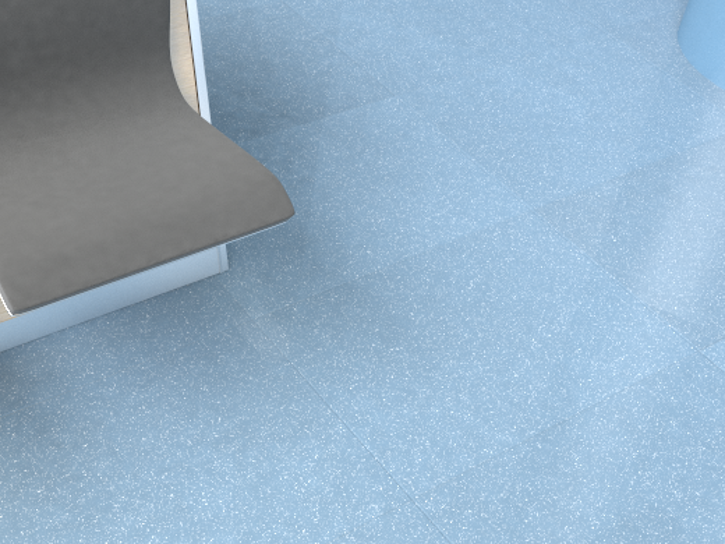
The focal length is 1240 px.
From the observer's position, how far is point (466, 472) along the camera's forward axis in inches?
84.3

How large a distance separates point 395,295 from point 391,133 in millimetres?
560

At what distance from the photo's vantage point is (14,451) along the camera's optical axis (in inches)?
79.6

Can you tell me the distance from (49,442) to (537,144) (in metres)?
1.42

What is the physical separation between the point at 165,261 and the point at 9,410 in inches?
17.8

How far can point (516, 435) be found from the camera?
222cm

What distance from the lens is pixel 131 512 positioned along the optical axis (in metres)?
1.97

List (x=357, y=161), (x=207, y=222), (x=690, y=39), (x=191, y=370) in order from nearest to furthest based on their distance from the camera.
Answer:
(x=207, y=222)
(x=191, y=370)
(x=357, y=161)
(x=690, y=39)

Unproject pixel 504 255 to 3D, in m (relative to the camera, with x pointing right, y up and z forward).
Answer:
(0.30, 0.03, 2.60)

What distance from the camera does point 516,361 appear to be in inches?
93.2

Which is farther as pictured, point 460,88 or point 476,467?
point 460,88

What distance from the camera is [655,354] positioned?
8.01ft

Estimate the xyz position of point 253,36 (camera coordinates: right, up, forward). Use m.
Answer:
(-0.28, 0.59, 3.11)

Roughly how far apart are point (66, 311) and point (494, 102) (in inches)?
50.3

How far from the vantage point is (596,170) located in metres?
2.89

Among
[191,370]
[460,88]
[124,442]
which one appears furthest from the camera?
[460,88]

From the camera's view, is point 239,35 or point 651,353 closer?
point 651,353

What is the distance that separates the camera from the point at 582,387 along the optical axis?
2.34m

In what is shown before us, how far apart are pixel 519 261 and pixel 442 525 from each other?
0.73 meters

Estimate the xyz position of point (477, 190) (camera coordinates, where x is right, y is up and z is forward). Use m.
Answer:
(0.26, 0.18, 2.76)

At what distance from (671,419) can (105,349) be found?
1051 millimetres

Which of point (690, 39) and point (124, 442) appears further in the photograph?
point (690, 39)

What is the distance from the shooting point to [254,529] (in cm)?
198
